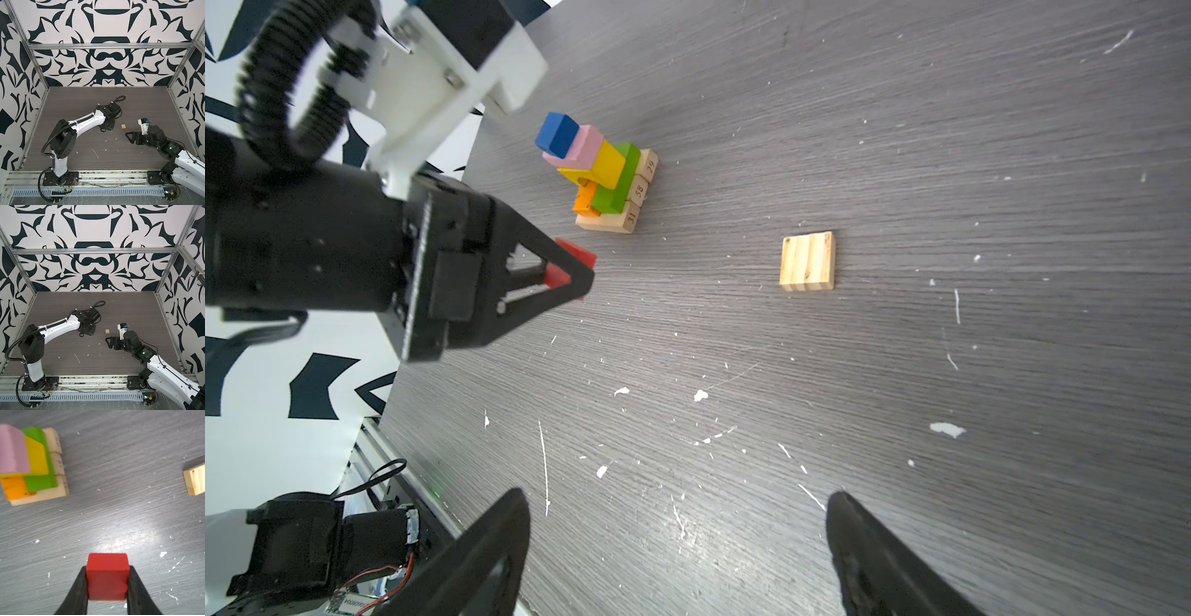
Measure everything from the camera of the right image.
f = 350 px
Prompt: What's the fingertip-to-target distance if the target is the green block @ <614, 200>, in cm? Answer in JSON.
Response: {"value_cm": 26.1}

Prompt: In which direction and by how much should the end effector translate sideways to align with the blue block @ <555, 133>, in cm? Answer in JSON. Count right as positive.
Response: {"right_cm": -9.2}

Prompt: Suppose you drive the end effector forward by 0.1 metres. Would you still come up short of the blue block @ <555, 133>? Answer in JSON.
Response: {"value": true}

